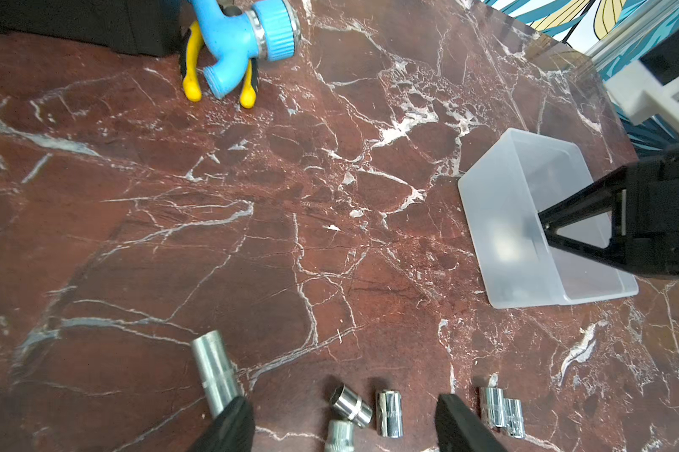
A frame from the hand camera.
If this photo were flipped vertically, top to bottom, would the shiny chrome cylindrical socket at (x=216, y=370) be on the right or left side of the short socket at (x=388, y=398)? left
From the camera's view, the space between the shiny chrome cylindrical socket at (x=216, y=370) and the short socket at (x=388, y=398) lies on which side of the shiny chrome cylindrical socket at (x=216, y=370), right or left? right
